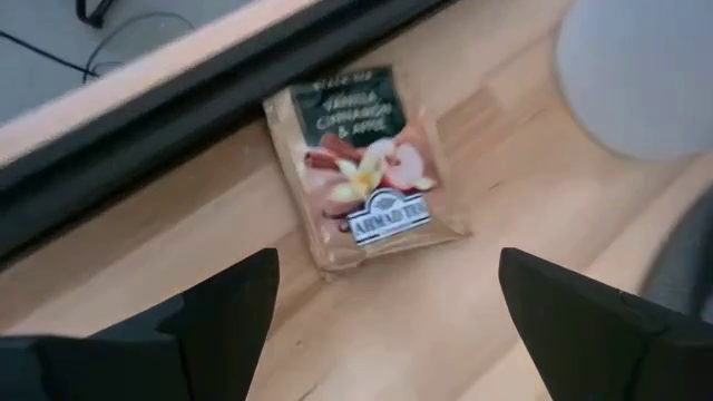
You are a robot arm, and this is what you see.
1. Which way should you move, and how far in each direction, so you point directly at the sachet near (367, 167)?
Left 0.3 in and up 0.8 in
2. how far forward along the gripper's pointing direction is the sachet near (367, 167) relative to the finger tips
Approximately 1.5 in
